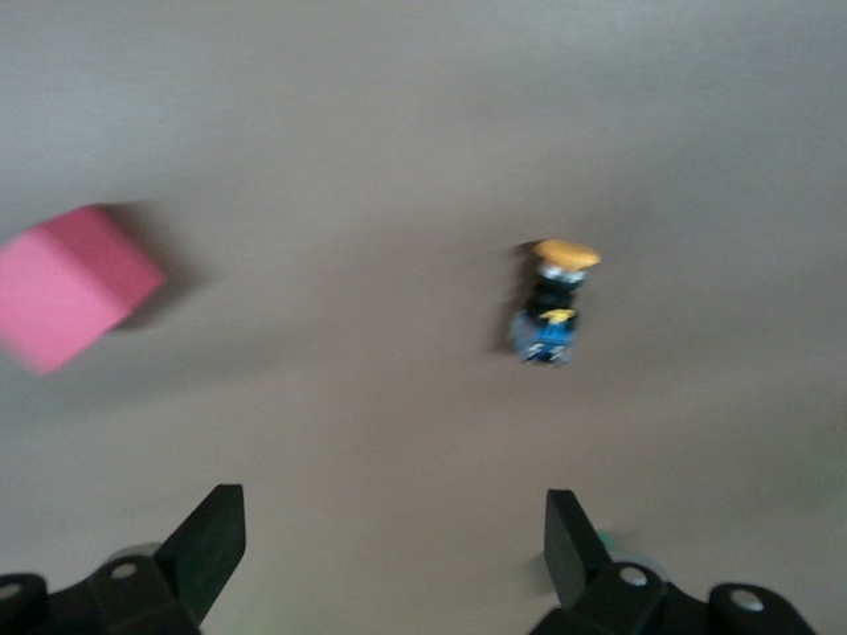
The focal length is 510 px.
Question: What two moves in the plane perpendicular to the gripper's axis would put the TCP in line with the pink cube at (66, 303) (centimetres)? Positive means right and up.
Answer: (-17.6, 6.3)

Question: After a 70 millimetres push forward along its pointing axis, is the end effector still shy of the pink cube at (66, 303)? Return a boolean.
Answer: true

